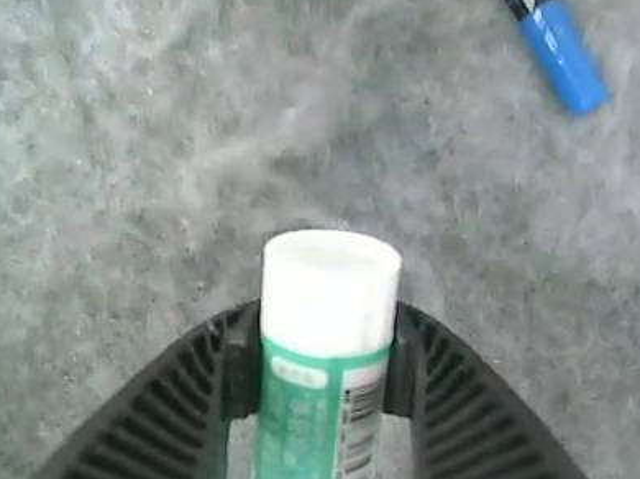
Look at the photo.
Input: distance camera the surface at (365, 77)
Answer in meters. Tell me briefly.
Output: About 0.171 m from the camera.
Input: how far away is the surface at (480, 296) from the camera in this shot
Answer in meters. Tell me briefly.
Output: Looks like 0.171 m.
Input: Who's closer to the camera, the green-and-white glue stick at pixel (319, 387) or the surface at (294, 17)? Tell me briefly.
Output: Pretty sure it's the green-and-white glue stick at pixel (319, 387).
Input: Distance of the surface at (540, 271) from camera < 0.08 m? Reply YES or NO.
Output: NO
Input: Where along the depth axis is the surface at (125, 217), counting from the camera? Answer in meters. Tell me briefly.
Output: 0.179 m from the camera.
